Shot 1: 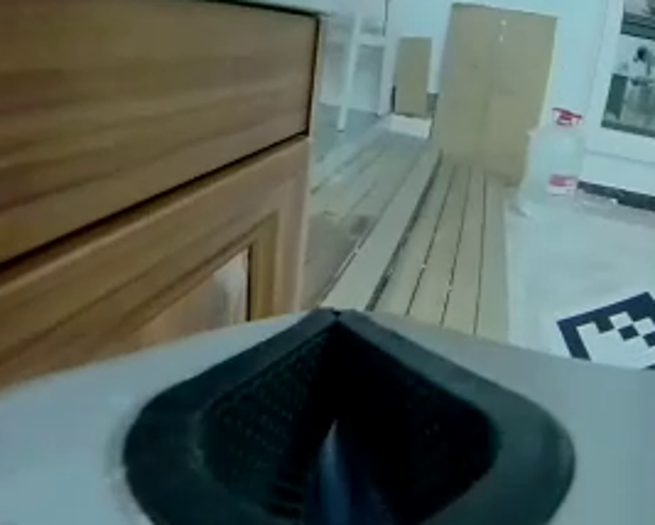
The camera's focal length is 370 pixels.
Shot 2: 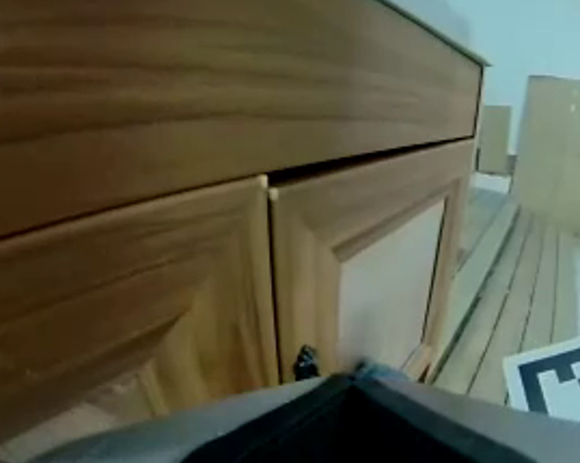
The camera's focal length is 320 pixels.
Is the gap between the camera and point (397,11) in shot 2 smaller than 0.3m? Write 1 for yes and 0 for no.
1
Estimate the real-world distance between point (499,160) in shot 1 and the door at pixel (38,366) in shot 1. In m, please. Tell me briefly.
Roughly 2.28m.
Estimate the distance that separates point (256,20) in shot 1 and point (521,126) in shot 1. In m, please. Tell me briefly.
roughly 2.17m
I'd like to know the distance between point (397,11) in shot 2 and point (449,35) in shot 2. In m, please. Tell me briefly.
Around 0.07m, point to point.
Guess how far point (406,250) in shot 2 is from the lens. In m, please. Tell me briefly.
Maybe 0.23m.
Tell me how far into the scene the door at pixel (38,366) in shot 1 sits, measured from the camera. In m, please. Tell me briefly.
Maybe 0.11m.
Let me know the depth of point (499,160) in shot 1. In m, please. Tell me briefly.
Close to 2.01m.
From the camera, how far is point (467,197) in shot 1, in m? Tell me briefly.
Roughly 1.63m from the viewpoint.
